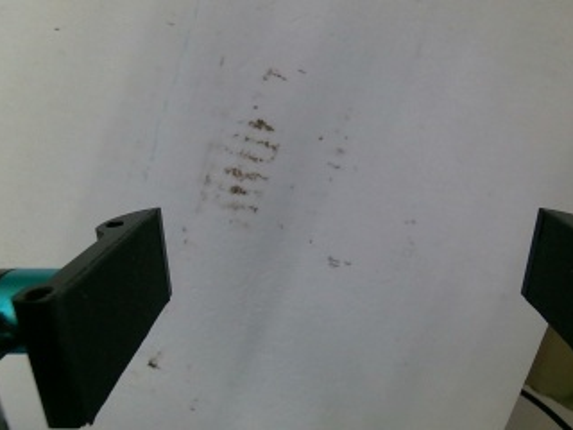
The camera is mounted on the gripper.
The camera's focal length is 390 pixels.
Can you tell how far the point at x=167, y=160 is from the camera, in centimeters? approx. 25.8 centimeters
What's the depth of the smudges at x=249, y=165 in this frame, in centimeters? approx. 25.7 centimeters
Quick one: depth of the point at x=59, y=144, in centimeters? approx. 25.9 centimeters
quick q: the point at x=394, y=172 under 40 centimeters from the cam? yes
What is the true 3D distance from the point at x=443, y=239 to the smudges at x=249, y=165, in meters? approx. 0.140 meters
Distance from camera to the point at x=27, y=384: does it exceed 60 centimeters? no
